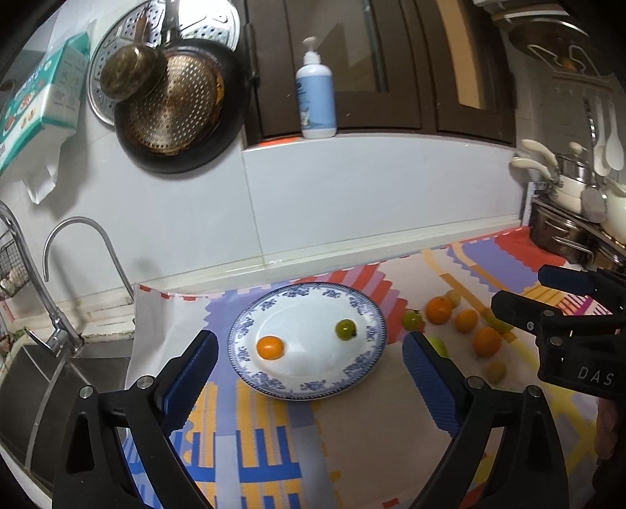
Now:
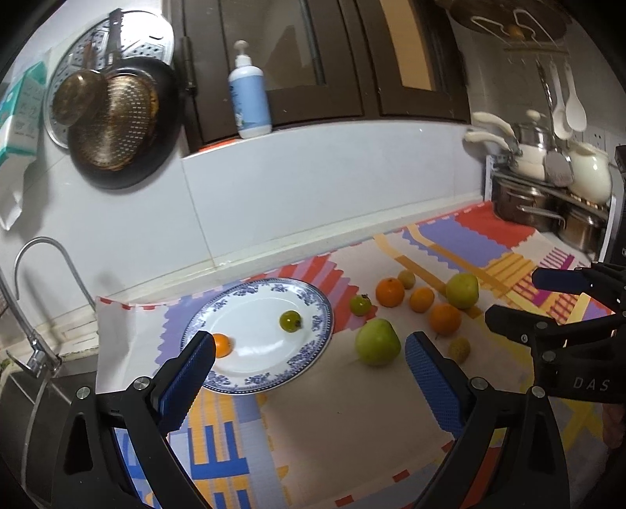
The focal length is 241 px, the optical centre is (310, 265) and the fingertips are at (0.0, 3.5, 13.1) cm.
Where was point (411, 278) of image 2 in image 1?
[457, 298]
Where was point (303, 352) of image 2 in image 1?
[359, 362]
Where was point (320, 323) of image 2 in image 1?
[375, 334]
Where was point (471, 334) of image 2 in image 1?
[507, 357]
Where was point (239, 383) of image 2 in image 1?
[295, 388]
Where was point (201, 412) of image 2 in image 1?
[251, 414]
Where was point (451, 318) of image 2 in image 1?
[492, 341]
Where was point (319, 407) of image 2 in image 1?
[373, 416]
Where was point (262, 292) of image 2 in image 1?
[313, 295]
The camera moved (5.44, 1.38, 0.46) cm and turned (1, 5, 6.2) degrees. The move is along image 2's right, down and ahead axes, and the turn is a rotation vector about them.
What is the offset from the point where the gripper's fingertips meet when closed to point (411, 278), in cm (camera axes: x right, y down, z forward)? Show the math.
In image 1: (457, 298)
Lens distortion: too large to triangulate
Estimated depth ~ 33.4 cm
Right of the camera ~ 14.9 cm
Down from the camera ~ 1.8 cm
From the fingertips = (right, down, depth) - fingertips = (14.9, 1.8, 33.4) - (0.0, 3.5, 13.1) = (14.9, -1.7, 20.3) cm
If I closed now, would that point be between the fingertips? no
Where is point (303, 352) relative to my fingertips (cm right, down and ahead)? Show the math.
In image 1: (359, 362)
Lens distortion: too large to triangulate
Estimated depth ~ 26.1 cm
Right of the camera ~ -0.7 cm
Down from the camera ~ 9.8 cm
From the fingertips = (right, down, depth) - fingertips = (-0.7, 9.8, 26.1) - (0.0, 3.5, 13.1) = (-0.7, 6.3, 13.0) cm
If I closed now, would that point be between the fingertips? no
